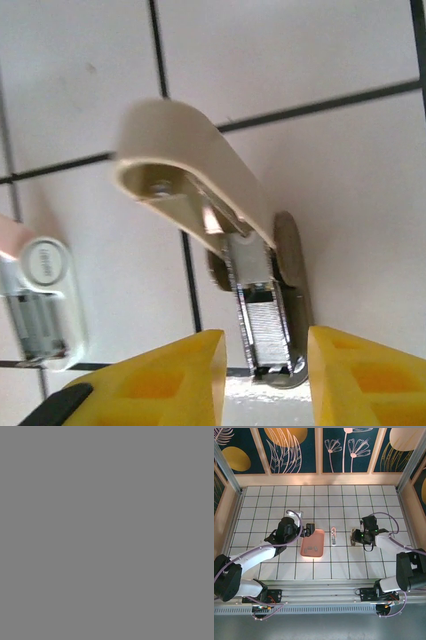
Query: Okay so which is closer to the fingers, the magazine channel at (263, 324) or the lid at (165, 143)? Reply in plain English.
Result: Of the two candidates, the magazine channel at (263, 324) and the lid at (165, 143), the one nearest the TCP is the magazine channel.
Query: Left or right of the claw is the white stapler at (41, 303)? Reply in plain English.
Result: With the gripper as reference, the white stapler at (41, 303) sits to the left.
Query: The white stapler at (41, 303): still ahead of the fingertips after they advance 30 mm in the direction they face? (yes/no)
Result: yes
